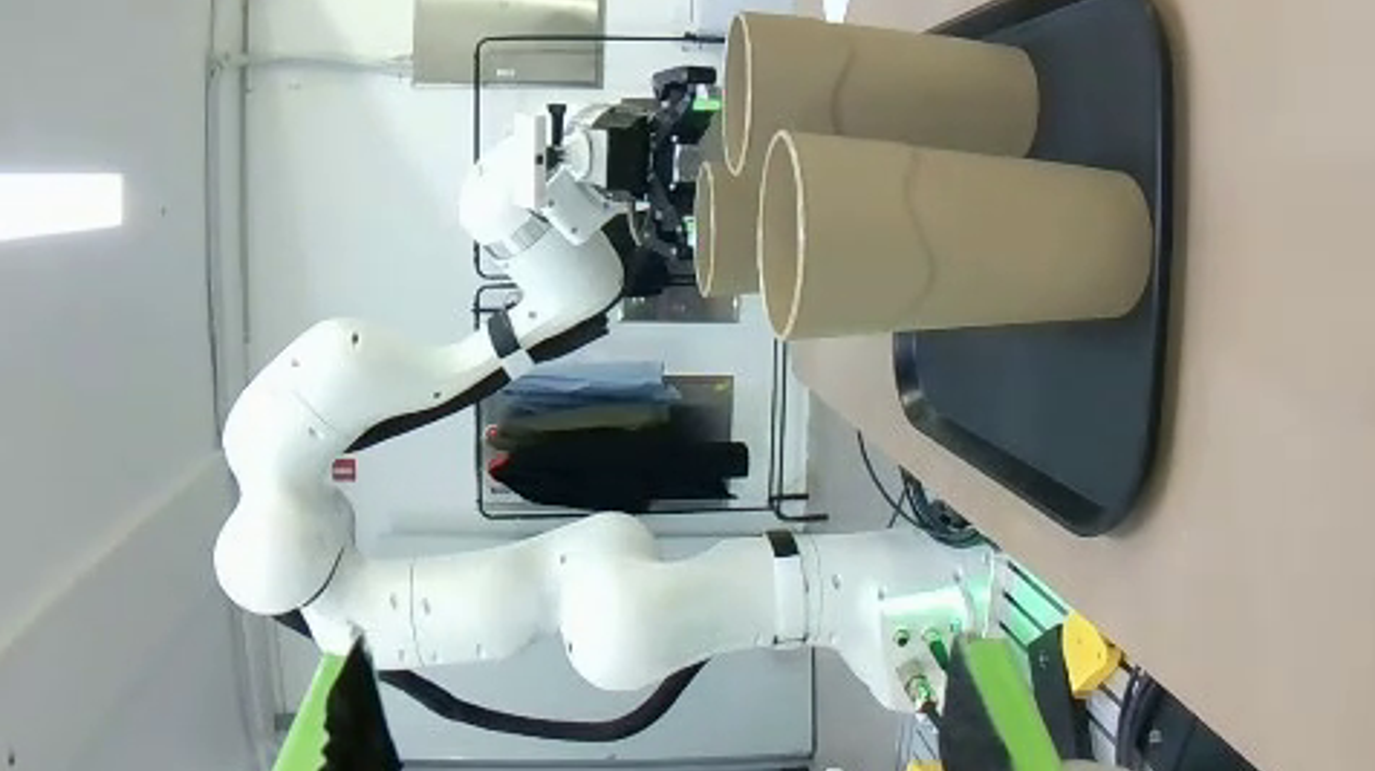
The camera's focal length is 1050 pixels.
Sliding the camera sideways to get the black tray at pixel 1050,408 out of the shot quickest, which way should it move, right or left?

Left.

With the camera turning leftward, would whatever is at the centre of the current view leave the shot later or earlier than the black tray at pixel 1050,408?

Later.

